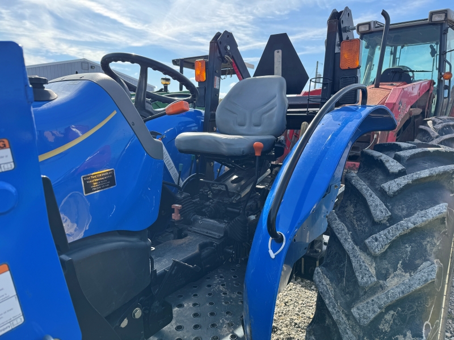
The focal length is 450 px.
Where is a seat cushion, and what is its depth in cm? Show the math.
Pixel: (220, 143)
Edges: (175, 142), (273, 144)
Size in pixels = √((273 − 175)² + (144 − 142)²) = 98 px
Real size ≈ 49.3 cm
Distance from the camera = focal length × real size / size in pixels = 450 × 49.3 / 98 = 226.4 cm
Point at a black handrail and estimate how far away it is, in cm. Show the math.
Pixel: (299, 152)
Edges: (268, 232), (352, 84)
Size in pixels = √((352 − 268)² + (232 − 84)²) = 170 px
Real size ≈ 59.7 cm
Distance from the camera = focal length × real size / size in pixels = 450 × 59.7 / 170 = 158.0 cm
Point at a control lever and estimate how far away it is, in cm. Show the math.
Pixel: (257, 155)
Edges: (244, 213), (260, 142)
Size in pixels = √((260 − 244)² + (213 − 142)²) = 73 px
Real size ≈ 35.1 cm
Distance from the camera = focal length × real size / size in pixels = 450 × 35.1 / 73 = 216.4 cm
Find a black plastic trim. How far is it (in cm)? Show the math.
Pixel: (123, 108)
Edges: (86, 73), (163, 157)
Size in pixels = √((163 − 86)² + (157 − 73)²) = 114 px
Real size ≈ 41.6 cm
Distance from the camera = focal length × real size / size in pixels = 450 × 41.6 / 114 = 164.2 cm
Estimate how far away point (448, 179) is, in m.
1.69
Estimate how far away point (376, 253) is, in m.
1.49
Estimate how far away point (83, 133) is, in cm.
152.2
